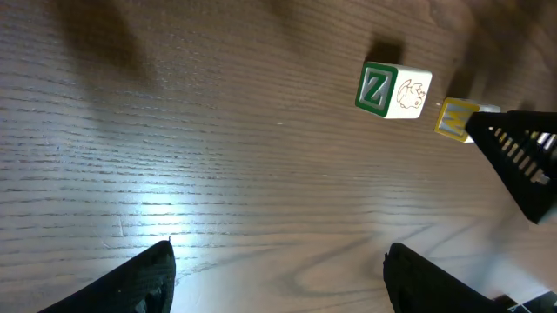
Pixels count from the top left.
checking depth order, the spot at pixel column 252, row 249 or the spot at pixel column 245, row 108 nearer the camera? The spot at pixel column 245, row 108
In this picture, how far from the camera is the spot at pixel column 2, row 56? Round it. 4 inches
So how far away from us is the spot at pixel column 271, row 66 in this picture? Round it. 6 inches
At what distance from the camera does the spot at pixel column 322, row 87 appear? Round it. 7 inches
